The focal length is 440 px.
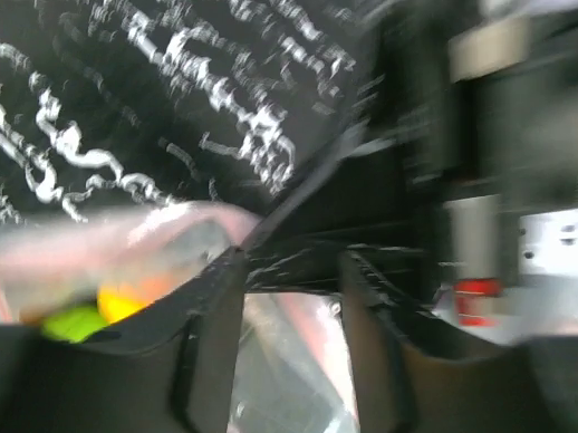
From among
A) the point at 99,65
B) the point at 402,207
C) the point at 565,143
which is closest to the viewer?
the point at 565,143

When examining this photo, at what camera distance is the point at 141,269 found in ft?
1.253

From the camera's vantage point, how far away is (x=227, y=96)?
1.446 ft

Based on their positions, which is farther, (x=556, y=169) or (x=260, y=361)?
(x=260, y=361)

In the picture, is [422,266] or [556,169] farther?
[422,266]

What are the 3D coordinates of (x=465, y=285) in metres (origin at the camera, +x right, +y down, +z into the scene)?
(0.050, 0.019, 0.123)

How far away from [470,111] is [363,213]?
0.046 m

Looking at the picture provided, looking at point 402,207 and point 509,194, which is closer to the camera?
point 509,194

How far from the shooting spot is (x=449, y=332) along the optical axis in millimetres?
72

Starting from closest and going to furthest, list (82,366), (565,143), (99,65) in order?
(82,366), (565,143), (99,65)

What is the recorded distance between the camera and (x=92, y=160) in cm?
38.7

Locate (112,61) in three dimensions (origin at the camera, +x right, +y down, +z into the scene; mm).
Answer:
(-166, -145, 404)

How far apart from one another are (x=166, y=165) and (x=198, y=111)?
0.210 ft

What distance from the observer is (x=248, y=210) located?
43.4 centimetres

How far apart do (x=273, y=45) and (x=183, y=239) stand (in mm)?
232

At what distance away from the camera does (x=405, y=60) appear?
103mm

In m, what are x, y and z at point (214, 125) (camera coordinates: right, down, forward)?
(-0.074, -0.091, 0.432)

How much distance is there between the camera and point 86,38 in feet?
1.305

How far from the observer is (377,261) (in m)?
0.143

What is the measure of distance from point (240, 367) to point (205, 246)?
0.117 meters

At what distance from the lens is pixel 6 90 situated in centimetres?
36.9

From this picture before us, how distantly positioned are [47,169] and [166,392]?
36.5 centimetres

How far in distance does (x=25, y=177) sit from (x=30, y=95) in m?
0.073
